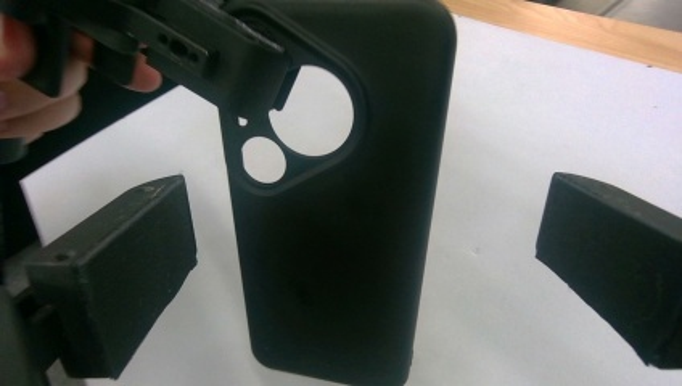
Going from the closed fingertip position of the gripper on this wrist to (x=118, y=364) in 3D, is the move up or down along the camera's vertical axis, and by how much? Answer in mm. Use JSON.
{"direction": "down", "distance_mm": 25}

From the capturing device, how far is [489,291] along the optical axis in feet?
0.709

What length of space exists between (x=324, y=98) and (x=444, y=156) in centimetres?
14.8

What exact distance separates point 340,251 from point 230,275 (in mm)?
158

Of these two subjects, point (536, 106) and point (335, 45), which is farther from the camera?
point (536, 106)

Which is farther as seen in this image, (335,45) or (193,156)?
(193,156)

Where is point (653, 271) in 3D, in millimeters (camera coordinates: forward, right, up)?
(65, 58, -15)

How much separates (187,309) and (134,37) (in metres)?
0.204

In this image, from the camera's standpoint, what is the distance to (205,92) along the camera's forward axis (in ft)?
0.342

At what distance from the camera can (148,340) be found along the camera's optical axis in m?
0.240

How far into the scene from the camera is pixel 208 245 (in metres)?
0.281

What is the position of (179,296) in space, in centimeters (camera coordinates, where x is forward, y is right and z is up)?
(25.7, -11.9, -7.7)

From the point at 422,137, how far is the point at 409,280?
0.177 feet

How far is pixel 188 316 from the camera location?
0.807ft

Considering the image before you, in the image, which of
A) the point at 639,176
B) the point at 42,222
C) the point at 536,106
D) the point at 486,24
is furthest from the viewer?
the point at 486,24

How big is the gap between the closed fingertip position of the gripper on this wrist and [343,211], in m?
0.014

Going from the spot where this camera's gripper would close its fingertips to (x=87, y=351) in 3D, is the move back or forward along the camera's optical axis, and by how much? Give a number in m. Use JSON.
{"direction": "back", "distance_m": 0.053}

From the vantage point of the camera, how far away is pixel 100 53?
0.146 metres

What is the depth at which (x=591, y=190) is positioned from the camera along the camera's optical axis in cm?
7.9

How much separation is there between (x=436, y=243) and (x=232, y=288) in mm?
150

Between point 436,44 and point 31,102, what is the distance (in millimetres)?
159

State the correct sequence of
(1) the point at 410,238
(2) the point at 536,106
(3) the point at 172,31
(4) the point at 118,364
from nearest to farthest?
(4) the point at 118,364 < (3) the point at 172,31 < (1) the point at 410,238 < (2) the point at 536,106

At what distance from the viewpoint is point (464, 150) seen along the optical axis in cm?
29.0

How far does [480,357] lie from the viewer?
19.5 cm

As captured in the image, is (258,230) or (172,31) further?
(258,230)

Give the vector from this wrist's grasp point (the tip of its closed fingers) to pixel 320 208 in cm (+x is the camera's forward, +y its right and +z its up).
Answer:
(1.2, -1.6, 0.1)

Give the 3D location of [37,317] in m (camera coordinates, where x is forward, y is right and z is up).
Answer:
(0.055, -0.048, -0.020)
